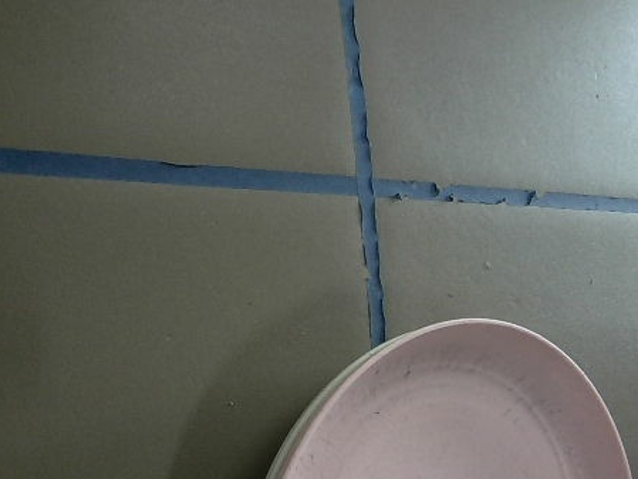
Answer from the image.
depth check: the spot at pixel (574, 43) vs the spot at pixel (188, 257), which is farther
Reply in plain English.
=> The more distant is the spot at pixel (574, 43).
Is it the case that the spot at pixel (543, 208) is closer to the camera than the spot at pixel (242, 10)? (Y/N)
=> N.
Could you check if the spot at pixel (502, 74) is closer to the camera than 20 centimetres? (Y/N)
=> N.
